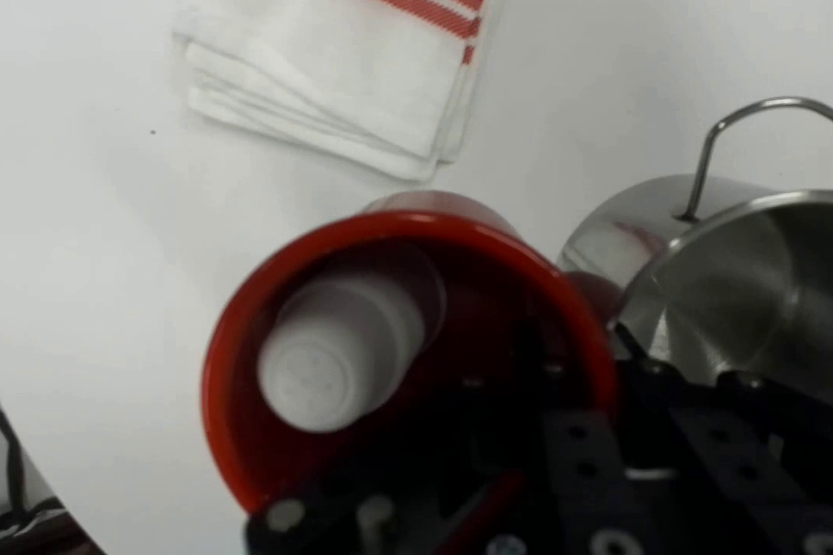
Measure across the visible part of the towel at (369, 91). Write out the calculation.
Actual size ≈ 15.6 cm
Endpoints: (188, 91), (472, 91)
Size in the image = 472 - 188 = 284 px
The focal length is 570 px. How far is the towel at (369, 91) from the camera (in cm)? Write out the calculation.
Distance = focal length * actual size / size in the image = 570 * 15.6 / 284 = 31.3 cm
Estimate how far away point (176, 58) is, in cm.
31.4
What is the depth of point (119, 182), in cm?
34.4
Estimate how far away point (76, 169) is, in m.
0.340
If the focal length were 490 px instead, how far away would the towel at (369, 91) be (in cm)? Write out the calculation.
Distance = focal length * actual size / size in the image = 490 * 15.6 / 284 = 26.9 cm
